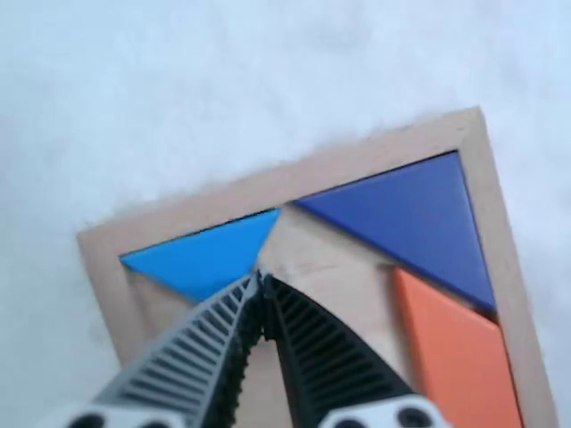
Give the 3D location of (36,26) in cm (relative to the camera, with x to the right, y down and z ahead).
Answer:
(-7.3, -5.5, 11.7)

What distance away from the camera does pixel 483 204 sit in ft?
0.383

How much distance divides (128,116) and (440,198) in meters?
0.094

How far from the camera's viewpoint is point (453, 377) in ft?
0.394

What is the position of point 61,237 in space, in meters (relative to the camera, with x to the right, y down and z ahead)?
(-0.068, 0.007, 0.123)

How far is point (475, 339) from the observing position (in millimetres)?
119

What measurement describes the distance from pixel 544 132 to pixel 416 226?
0.049 metres

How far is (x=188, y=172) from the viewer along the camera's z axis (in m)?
0.121

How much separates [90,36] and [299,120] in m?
0.065

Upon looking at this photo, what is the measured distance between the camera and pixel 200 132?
12.0 centimetres

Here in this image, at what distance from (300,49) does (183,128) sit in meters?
0.042

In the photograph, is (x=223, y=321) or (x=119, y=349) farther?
(x=119, y=349)

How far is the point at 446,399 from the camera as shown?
4.75 inches

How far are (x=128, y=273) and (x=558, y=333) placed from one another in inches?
5.27

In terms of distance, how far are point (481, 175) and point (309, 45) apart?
0.062 m

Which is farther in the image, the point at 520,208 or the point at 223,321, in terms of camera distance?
the point at 520,208

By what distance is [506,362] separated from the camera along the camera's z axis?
4.75 inches

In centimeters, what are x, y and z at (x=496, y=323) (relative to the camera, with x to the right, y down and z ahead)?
(6.3, 3.2, 12.1)

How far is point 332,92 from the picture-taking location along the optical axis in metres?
0.119

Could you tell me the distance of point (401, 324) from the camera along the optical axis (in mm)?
124
